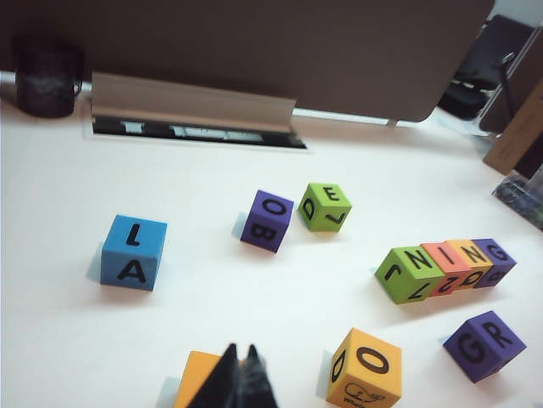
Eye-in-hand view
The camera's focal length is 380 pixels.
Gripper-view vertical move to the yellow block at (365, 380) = down
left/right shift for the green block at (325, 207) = right: 2.7in
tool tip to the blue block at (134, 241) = 12.0in
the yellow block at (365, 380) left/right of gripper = right
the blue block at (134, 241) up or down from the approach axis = down
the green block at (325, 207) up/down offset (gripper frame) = down: 7.0in
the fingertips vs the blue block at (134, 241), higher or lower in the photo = lower
